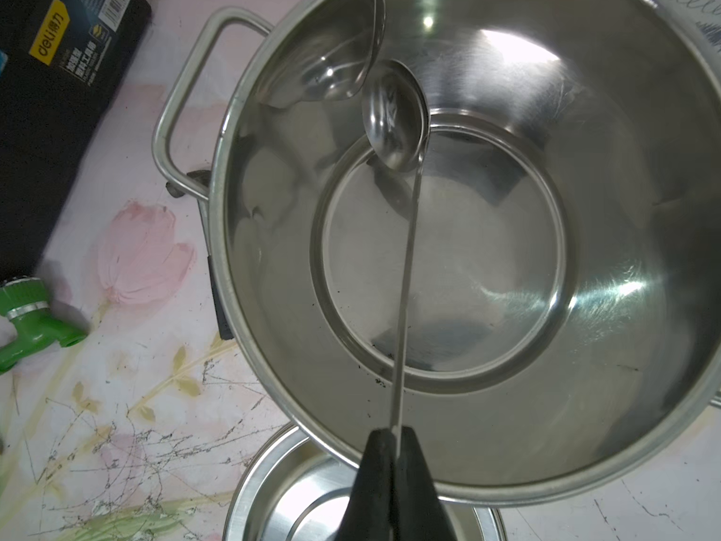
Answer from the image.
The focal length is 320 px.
As for the spoon at column 396, row 117 and the flat steel lid at column 283, row 507, the farther away is the flat steel lid.
Between pixel column 65, row 452 and pixel column 466, row 171, the one closer to the camera is pixel column 466, row 171.
Looking at pixel column 127, row 531 and pixel column 501, row 362, what sits nearer the lens is pixel column 501, row 362.
The estimated depth of pixel column 141, row 509 from the camera is 341 millimetres.
The distance of pixel column 65, row 452 from the flat steel lid at column 283, row 507 is about 238 millimetres.
